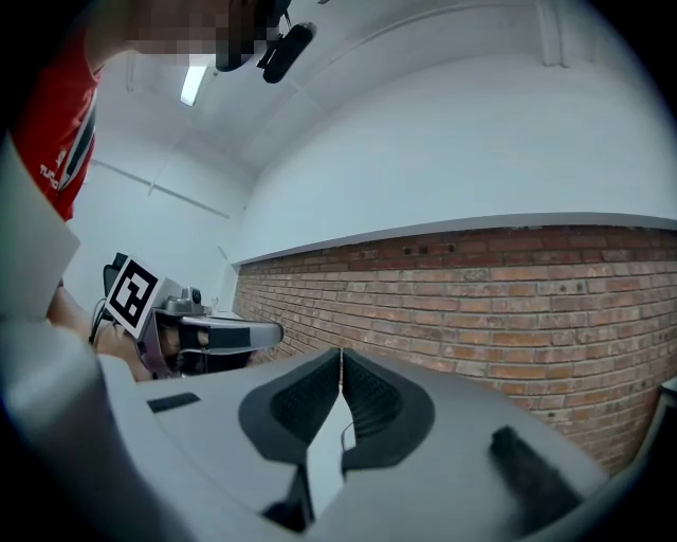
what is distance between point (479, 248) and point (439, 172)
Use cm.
35.7cm
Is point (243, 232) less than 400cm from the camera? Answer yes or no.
Yes
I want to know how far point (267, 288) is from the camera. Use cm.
146.5cm
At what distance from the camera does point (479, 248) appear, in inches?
20.4in
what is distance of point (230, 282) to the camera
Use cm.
209.6cm
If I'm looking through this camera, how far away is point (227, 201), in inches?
84.4in
